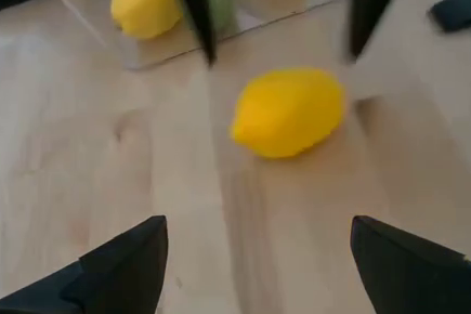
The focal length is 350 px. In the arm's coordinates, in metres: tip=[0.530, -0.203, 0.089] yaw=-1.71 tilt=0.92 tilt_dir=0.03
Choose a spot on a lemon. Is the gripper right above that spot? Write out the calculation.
Lemon: at (289, 110)
Going straight down, the gripper lands at: (287, 300)
Gap right in the picture: about 0.013 m
Gap up in the picture: about 0.090 m
Picture right, in the arm's axes = (cos(yaw), sin(yaw)) = (cos(-1.71), sin(-1.71)) = (-0.139, -0.990)
Picture up, in the arm's axes = (-sin(yaw), cos(yaw)) = (0.990, -0.139)
Move = gap right * picture right + gap up * picture up = 0.013 * (-0.139, -0.990) + 0.090 * (0.990, -0.139) = (0.087, -0.025) m
Target = tip + move = (0.530, -0.203) + (0.087, -0.025) = (0.617, -0.228) m
Length of the move = sqrt(0.087^2 + (-0.025)^2) = 0.091 m
Lined up (within 0.02 m)? 0.091 >= 0.02, so no
